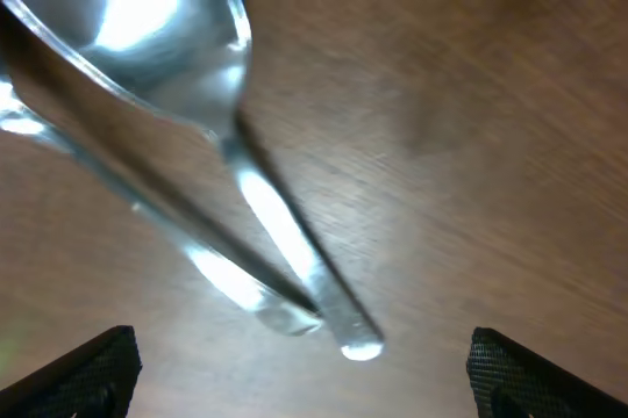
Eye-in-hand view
width of the curved metal handle seen at (x=355, y=331)?
1.2 cm
